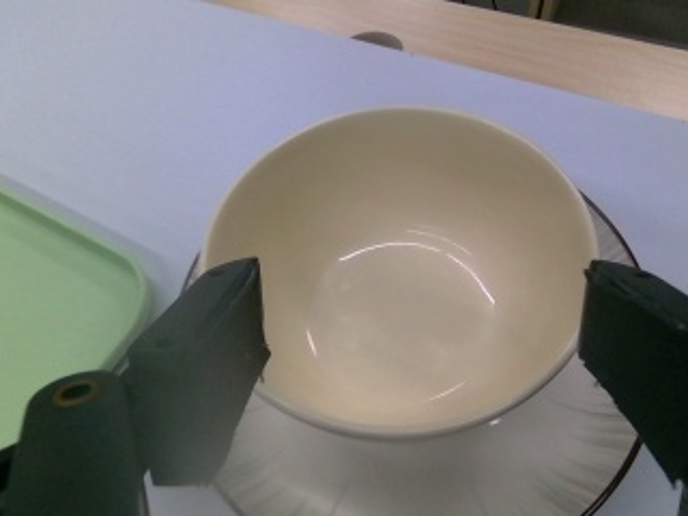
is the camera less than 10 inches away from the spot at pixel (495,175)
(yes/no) Yes
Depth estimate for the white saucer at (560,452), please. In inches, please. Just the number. 6.3
